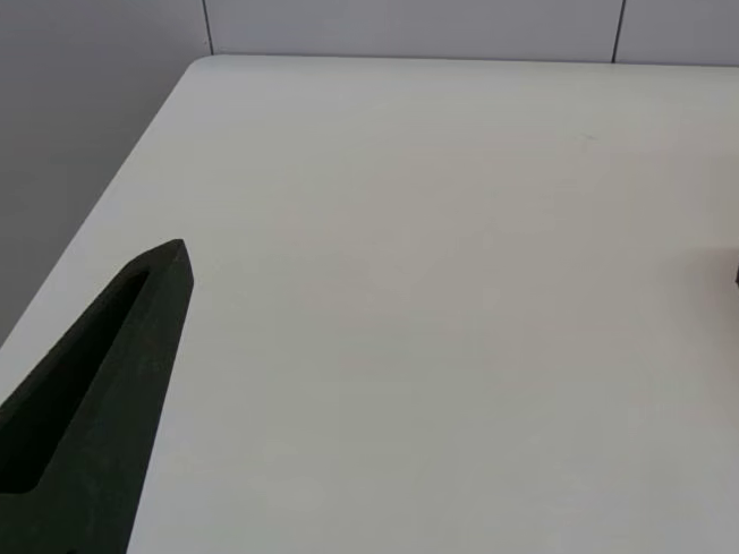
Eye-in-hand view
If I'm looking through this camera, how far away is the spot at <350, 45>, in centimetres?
~73.0cm

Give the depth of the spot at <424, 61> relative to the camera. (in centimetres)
~72.2cm

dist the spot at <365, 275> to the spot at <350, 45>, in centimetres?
~35.0cm

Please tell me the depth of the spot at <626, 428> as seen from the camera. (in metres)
~0.364m

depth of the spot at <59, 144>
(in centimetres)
~83.2cm

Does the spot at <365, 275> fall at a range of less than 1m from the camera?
yep

